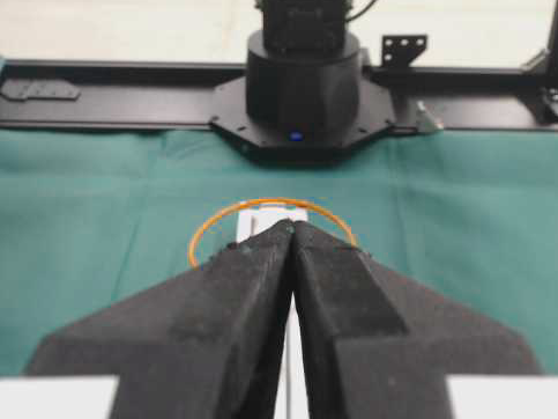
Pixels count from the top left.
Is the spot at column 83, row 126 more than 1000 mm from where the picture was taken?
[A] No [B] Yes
[A]
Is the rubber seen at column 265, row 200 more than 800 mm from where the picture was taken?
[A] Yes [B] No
[B]
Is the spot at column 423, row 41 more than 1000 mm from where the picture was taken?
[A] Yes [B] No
[B]
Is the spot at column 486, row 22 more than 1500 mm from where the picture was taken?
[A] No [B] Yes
[B]
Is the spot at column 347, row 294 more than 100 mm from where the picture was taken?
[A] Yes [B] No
[B]
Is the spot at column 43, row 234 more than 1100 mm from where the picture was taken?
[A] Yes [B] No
[B]
